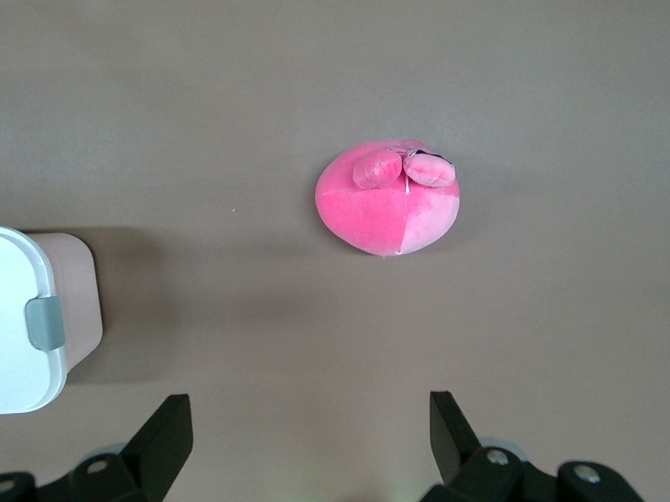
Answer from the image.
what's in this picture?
A round pink plush toy and part of a lidded container sit on a plain grey-beige surface, with two black gripper fingers at the bottom edge.
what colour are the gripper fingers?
They're black.
Guess how far the toy located at (386, 209) is from the lens. I need it in millimetres. Tell me briefly.
Close to 462 mm.
Tell me which of the spot at (174, 224) and the box located at (26, 325) is more distant from the lens. Answer in a sentence.
My answer is the spot at (174, 224).
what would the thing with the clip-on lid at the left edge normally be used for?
It's normally used for storing things, such as food.
